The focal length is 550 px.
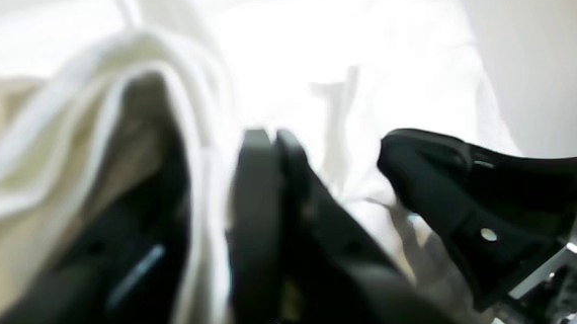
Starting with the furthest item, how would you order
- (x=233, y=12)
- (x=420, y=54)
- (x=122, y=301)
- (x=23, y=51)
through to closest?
1. (x=420, y=54)
2. (x=233, y=12)
3. (x=23, y=51)
4. (x=122, y=301)

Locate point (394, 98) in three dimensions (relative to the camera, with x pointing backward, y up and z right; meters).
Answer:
(-0.319, 0.035, 0.058)

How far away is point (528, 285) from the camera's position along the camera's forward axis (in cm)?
25.2

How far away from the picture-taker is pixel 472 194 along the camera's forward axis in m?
0.27

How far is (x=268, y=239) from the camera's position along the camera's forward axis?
0.10m

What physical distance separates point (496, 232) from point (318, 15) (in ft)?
0.45

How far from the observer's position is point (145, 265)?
8.3 centimetres

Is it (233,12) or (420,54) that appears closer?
(233,12)

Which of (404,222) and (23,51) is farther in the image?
(404,222)

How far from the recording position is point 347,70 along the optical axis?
29.6 centimetres

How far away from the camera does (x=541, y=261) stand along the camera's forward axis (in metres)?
0.25

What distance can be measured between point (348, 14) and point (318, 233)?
0.24 metres

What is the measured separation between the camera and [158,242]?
86 millimetres

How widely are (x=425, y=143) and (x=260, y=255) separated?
0.659ft

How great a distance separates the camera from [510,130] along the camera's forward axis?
16.53 inches

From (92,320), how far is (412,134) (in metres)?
0.24

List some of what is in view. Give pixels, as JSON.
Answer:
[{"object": "shirt", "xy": [49, 127]}]

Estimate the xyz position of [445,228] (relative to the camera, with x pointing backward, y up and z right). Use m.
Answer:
(-0.274, -0.033, 0.075)
